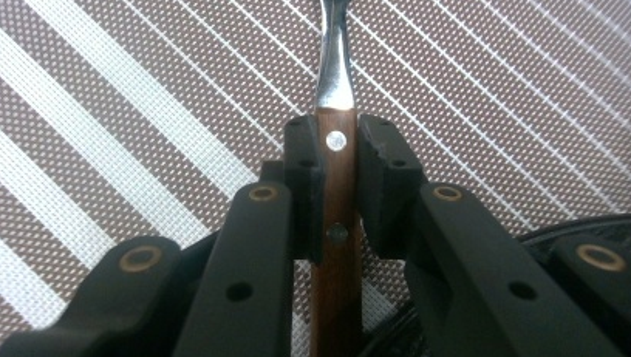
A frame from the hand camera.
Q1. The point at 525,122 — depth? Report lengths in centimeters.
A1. 11.5 cm

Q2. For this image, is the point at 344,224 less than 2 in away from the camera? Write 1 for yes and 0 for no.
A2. 0

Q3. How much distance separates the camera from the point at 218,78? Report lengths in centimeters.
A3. 11.2 cm

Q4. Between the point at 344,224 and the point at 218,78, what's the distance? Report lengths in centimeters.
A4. 6.4 cm

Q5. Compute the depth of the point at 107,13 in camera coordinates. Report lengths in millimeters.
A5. 112 mm

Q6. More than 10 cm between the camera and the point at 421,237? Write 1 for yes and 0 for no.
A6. 0

